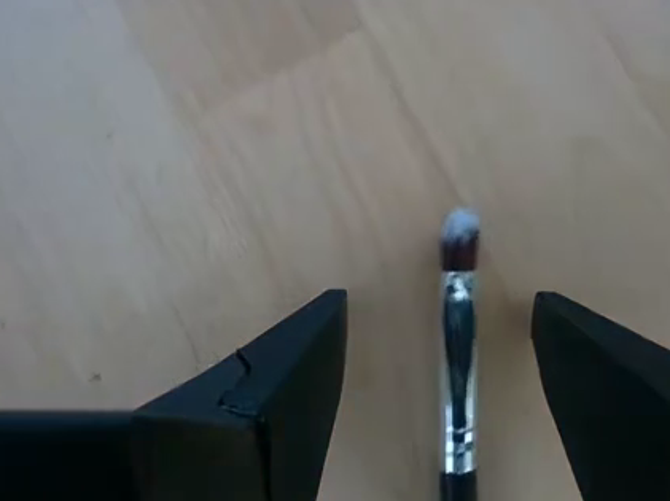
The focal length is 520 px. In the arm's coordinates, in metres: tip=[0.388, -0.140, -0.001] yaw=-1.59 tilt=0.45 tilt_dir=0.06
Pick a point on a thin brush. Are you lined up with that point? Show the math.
Thin brush: at (459, 361)
Spot straight below the gripper: (438, 312)
Offset right in the image ≈ 0.004 m
Offset up in the image ≈ -0.010 m
Image right, in the arm's axes = (cos(yaw), sin(yaw)) = (cos(-1.59), sin(-1.59)) = (-0.019, -1.000)
Image up, in the arm's axes = (-sin(yaw), cos(yaw)) = (1.000, -0.019)
Move = offset right × image right + offset up × image up = 0.004 × (-0.019, -1.000) + (-0.010) × (1.000, -0.019) = (-0.010, -0.004) m
New position = tip + move = (0.388, -0.140) + (-0.010, -0.004) = (0.378, -0.144) m
Length of the move = √((-0.010)² + (-0.004)²) = 0.011 m
Lined up (within 0.02 m)? 0.011 < 0.02, so yes
